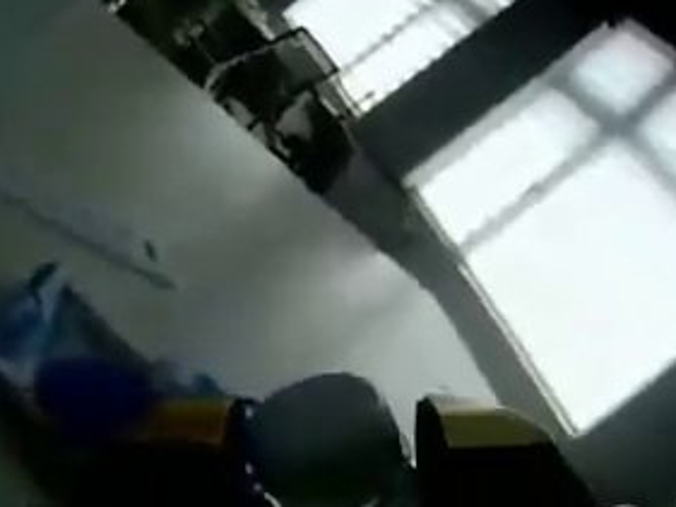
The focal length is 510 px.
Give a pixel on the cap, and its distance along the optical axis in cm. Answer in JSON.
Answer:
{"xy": [325, 445], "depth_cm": 10.5}

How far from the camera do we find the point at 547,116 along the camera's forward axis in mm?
2675

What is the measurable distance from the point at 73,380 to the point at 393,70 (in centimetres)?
341.0

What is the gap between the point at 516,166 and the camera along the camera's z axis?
2.68 meters

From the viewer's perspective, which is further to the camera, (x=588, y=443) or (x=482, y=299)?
(x=482, y=299)

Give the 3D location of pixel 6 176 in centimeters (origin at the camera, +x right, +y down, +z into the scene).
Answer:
(-26.3, -4.9, 34.0)

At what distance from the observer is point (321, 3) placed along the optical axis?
4066 millimetres

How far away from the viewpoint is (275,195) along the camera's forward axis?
0.89 meters

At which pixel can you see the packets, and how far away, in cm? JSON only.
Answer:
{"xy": [44, 344], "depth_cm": 28.5}

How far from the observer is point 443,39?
3243 mm

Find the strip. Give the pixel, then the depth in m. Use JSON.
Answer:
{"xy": [44, 195], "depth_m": 0.373}

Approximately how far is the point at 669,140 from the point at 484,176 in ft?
3.52

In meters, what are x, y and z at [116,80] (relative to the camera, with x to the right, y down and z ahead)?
(-0.298, -0.219, 0.606)

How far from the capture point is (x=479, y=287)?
98.67 inches

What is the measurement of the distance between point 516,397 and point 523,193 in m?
1.09

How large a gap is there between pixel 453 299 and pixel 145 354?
2.28 meters

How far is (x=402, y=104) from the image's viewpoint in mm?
3193

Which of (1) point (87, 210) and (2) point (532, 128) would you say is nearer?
(1) point (87, 210)

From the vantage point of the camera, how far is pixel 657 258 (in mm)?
2061

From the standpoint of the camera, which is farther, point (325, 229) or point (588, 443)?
point (588, 443)
